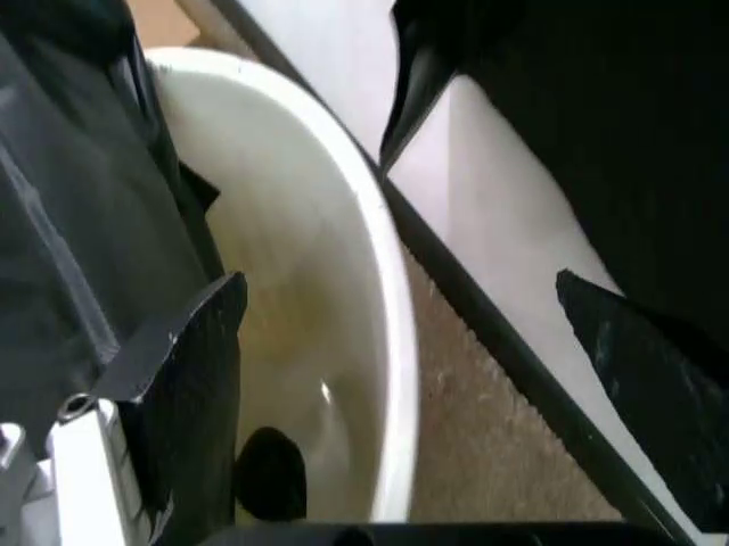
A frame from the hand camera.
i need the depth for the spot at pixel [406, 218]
~16.8 inches.

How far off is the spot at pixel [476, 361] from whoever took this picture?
~15.7 inches.

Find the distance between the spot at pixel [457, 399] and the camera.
~15.2 inches.

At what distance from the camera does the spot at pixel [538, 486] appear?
~14.0 inches.

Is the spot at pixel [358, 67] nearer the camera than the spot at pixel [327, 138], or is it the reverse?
The spot at pixel [327, 138].

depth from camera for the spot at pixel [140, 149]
~6.5 inches.

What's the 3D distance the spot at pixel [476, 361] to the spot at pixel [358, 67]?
~10.2 inches.

